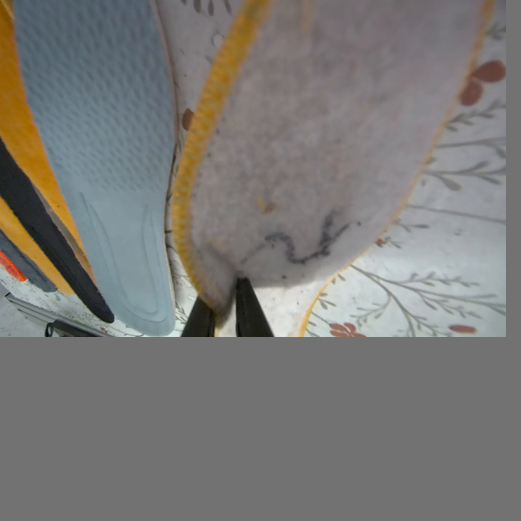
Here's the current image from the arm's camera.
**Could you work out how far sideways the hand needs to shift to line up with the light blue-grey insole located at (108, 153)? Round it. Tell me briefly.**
Roughly 7 cm left.

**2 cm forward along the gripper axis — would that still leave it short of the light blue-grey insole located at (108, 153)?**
Yes.

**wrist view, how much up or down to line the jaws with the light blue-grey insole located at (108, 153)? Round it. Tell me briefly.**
5 cm up relative to the gripper axis.

